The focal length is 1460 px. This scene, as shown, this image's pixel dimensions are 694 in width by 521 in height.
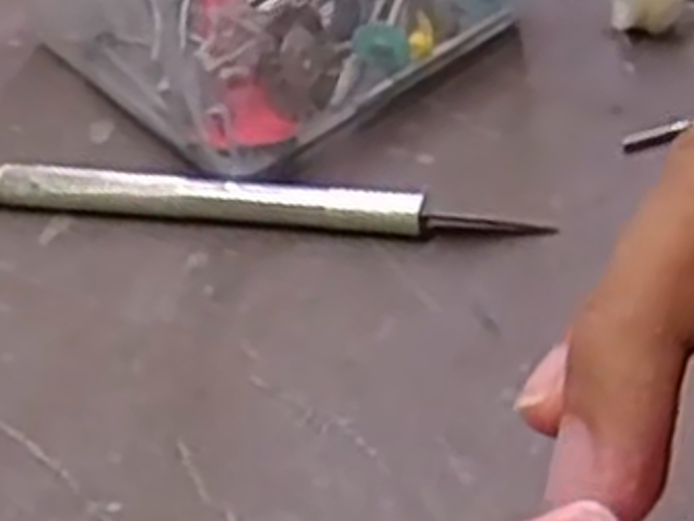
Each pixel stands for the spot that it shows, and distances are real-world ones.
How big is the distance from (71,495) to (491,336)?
0.258 feet

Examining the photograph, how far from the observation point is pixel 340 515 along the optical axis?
0.788ft

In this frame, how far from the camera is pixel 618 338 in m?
0.167

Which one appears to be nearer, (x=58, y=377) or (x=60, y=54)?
(x=58, y=377)

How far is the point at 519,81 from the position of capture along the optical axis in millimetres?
314

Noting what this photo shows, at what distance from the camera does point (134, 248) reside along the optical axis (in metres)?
0.291

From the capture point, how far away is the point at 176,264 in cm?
28.7

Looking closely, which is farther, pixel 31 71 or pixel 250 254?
pixel 31 71

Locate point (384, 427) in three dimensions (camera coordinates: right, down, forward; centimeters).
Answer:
(0.6, 2.9, 25.2)

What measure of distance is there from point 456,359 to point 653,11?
0.101 metres

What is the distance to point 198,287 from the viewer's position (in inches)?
11.11

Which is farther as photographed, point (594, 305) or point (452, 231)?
point (452, 231)

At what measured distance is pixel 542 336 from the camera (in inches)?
10.32

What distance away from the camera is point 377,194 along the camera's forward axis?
0.926 ft

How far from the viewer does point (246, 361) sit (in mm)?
267

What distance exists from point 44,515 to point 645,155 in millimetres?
136

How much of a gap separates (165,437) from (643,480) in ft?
0.374

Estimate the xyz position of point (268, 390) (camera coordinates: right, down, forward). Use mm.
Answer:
(-14, 23, 261)

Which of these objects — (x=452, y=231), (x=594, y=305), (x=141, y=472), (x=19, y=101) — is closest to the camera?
(x=594, y=305)

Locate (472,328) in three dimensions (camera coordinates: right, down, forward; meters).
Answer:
(0.023, 0.012, 0.265)

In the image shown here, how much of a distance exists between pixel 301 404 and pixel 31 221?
0.078m

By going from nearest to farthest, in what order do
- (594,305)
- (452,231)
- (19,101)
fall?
(594,305) → (452,231) → (19,101)
